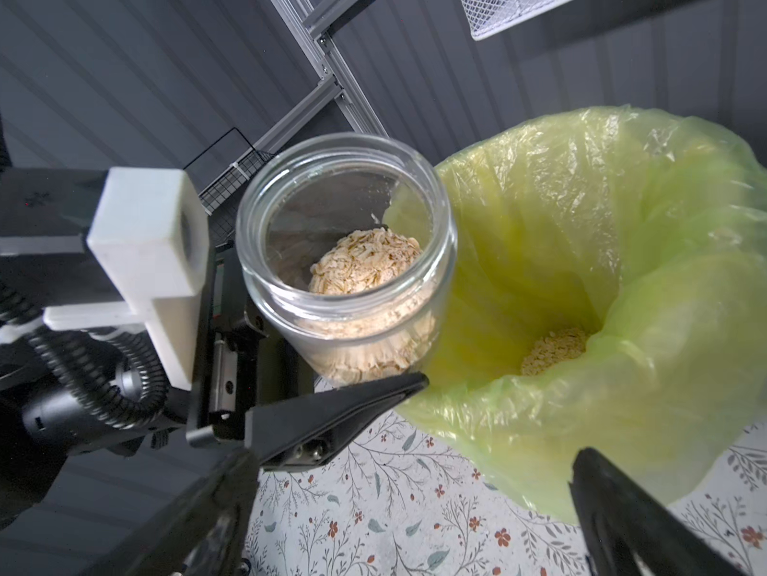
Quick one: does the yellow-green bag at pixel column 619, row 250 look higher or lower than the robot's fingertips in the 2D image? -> The yellow-green bag at pixel column 619, row 250 is higher in the 2D image.
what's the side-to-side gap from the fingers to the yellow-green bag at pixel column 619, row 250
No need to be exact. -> About 18 cm right.
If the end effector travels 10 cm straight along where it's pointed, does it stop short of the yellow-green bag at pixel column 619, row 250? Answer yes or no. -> Yes.
